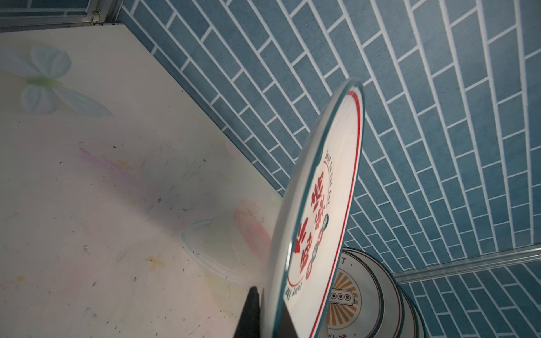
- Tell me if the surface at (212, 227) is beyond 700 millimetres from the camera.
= nope
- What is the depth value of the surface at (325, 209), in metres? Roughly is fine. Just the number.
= 0.16
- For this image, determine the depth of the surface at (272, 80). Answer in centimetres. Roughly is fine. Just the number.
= 43
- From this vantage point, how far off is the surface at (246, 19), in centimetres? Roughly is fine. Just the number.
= 37
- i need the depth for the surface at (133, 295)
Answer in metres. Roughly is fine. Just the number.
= 0.22
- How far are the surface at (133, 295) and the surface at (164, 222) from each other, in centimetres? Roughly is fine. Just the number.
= 9
